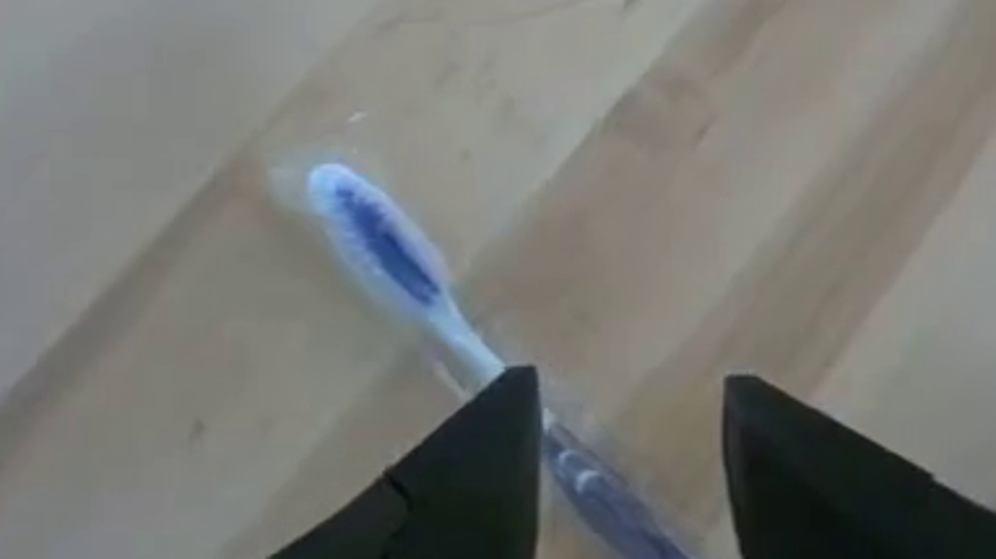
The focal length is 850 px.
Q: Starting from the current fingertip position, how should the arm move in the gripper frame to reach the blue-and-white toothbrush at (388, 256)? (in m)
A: 0.042 meters to the left, 0.002 meters up, 0.054 meters forward
